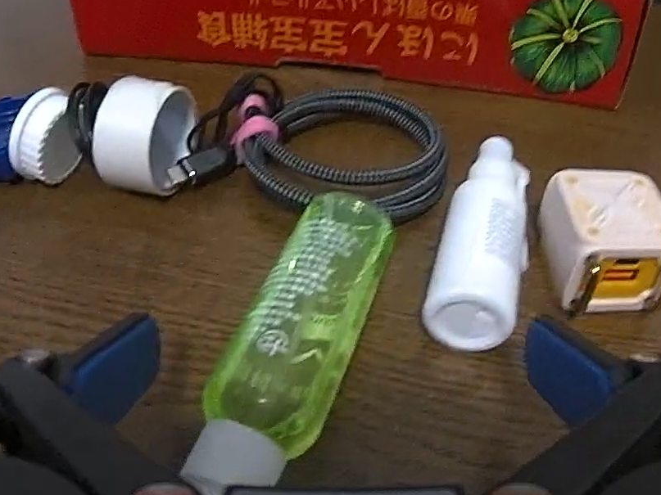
Trimming one side off the image so that the white cylinder cap at <144, 132> is cut out, which side goes, the right or left?
=> left
Which side of the small white bottle at <480, 258> needs a block so the white cylinder cap at <144, 132> can't slide sideways into it, right or left, from the camera's view?
=> left
Which side border of the image, right or left, has less space between it and the ribbed white lid at <46, 136>?
=> left
A curtain drawn sideways across the camera's view hides the small white bottle at <480, 258> sooner than the ribbed white lid at <46, 136>. Was it drawn from the right or left?
=> right
If the image is read out row by row starting from the top, is the ribbed white lid at <46, 136> reached after the white cube charger at <611, 242>?
=> no
